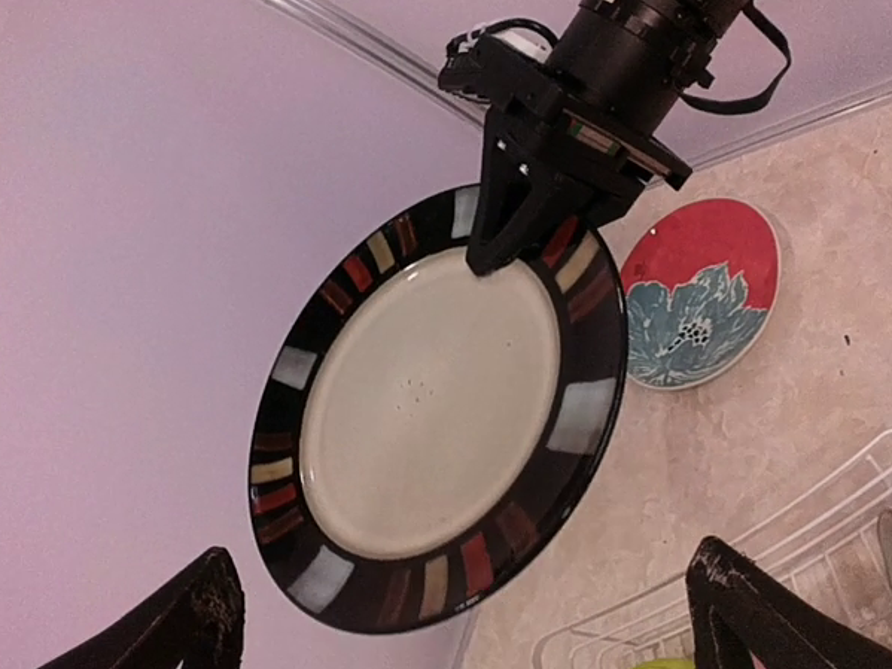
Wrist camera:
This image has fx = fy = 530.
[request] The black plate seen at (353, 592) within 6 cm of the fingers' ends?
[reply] no
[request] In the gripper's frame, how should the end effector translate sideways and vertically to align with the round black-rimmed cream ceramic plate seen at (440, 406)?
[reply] left 0.008 m; down 0.058 m
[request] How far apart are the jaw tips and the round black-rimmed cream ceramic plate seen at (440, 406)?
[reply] approximately 0.151 m
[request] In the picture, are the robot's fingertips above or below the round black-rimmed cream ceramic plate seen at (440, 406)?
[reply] below
